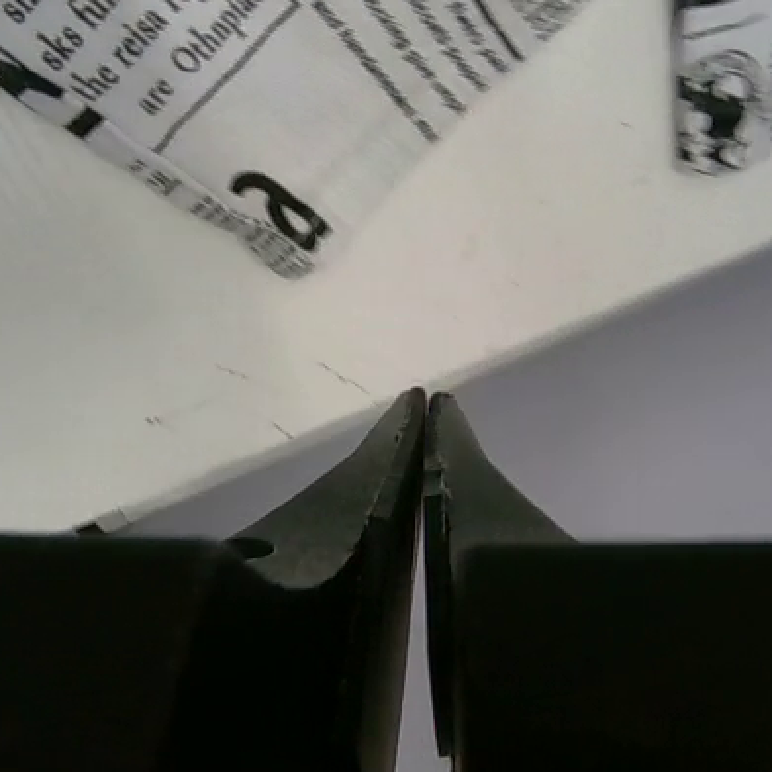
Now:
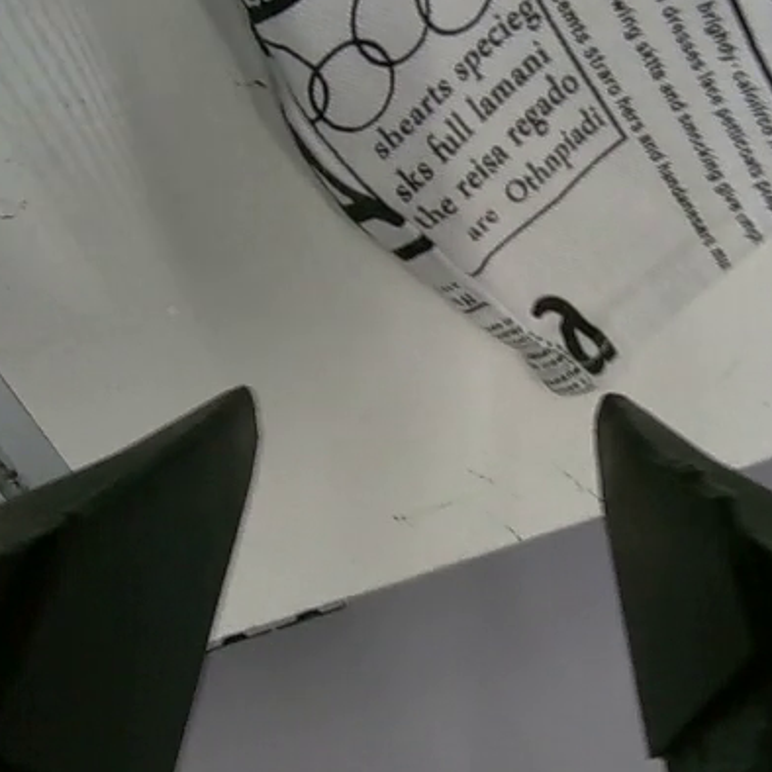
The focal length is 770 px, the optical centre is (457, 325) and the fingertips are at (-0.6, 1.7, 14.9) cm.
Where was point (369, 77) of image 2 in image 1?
out of view
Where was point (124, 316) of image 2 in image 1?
out of view
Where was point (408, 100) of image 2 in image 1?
out of view
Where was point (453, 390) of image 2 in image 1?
[174, 278]
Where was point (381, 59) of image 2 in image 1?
out of view
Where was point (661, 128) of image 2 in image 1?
out of view
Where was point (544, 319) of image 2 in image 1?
[246, 196]
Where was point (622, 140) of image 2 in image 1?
[294, 6]
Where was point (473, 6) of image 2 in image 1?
out of view
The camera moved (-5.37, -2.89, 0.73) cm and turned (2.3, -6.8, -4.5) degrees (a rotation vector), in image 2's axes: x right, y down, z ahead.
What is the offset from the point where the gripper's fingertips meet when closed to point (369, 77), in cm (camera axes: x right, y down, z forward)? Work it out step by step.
In image 1: out of view, so can't triangulate
Estimated depth ≈ 16.0 cm
Right of the camera = (x − centre x) × depth / focal length = (369 − 457) × 16.0 / 770 = -1.8 cm
Down from the camera = (y − centre y) × depth / focal length = (77 − 325) × 16.0 / 770 = -5.2 cm
From the fingertips = (right, down, depth) − fingertips = (-1.8, -5.2, 16.0) − (-0.6, 1.7, 14.9) = (-1.2, -6.9, 1.1) cm
Between the fingers? no
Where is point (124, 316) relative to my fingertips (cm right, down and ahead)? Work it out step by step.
In image 1: out of view, so can't triangulate
Estimated depth ≈ 18.9 cm
Right of the camera = (x − centre x) × depth / focal length = (124 − 457) × 18.9 / 770 = -8.2 cm
Down from the camera = (y − centre y) × depth / focal length = (316 − 325) × 18.9 / 770 = -0.2 cm
From the fingertips = (right, down, depth) − fingertips = (-8.2, -0.2, 18.9) − (-0.6, 1.7, 14.9) = (-7.6, -1.9, 4.0) cm
Between the fingers? no
